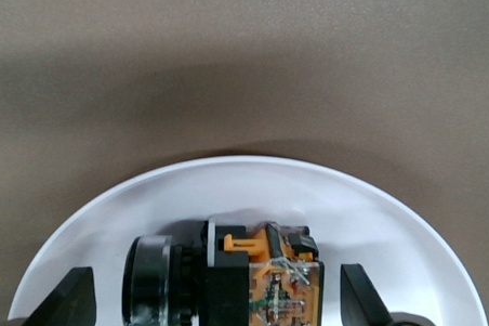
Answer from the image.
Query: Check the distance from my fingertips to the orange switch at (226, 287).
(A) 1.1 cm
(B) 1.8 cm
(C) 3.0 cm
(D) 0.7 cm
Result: C
